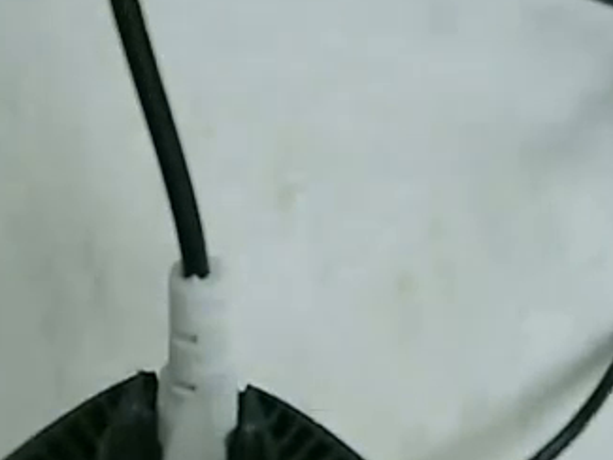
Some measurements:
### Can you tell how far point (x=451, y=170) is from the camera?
0.262 meters

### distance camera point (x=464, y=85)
0.274 meters

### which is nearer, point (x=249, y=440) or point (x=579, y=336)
point (x=249, y=440)

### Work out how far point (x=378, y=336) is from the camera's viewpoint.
0.241 meters

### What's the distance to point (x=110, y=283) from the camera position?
0.241 meters

